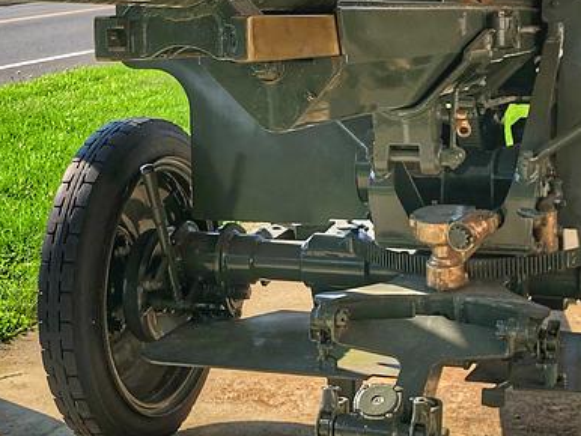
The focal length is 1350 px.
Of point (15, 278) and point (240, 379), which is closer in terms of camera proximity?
point (240, 379)

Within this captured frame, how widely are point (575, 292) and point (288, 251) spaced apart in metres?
0.89

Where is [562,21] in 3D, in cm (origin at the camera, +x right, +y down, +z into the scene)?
(80, -58, 398)

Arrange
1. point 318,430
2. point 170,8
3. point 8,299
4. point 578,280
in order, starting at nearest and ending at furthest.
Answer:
point 170,8 → point 318,430 → point 578,280 → point 8,299

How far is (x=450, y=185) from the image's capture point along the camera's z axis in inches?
153

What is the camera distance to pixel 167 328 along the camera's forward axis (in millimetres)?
4376

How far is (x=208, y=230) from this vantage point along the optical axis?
4.53m

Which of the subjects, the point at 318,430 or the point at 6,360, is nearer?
the point at 318,430

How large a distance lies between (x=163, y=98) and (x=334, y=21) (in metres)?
10.3

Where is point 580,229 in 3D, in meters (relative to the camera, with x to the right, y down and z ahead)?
(0.91, 0.04, 4.23)

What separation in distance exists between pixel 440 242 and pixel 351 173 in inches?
42.3

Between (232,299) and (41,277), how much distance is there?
0.67m

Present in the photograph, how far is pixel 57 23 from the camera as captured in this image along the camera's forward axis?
83.8ft

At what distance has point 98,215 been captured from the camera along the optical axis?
405 centimetres

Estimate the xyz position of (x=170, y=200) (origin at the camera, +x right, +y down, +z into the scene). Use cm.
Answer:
(-39, -6, 449)

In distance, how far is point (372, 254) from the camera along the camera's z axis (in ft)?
13.1

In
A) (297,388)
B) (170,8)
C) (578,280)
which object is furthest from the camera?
(297,388)

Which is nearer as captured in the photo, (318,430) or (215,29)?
(215,29)

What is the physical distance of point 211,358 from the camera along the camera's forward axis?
387cm

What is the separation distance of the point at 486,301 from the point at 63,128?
822 cm

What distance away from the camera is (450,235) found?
3371 mm

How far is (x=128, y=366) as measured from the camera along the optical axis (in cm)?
425

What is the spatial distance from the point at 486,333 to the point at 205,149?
1.43 meters
